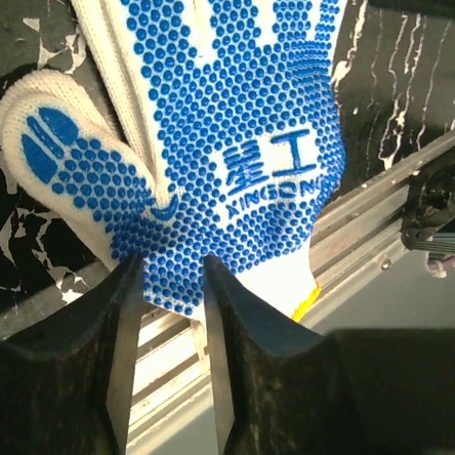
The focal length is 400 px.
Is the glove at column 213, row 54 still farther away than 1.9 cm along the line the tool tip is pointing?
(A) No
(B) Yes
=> (B) Yes
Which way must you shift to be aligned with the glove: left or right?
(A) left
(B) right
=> (B) right
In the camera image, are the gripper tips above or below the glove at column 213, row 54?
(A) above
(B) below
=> (B) below
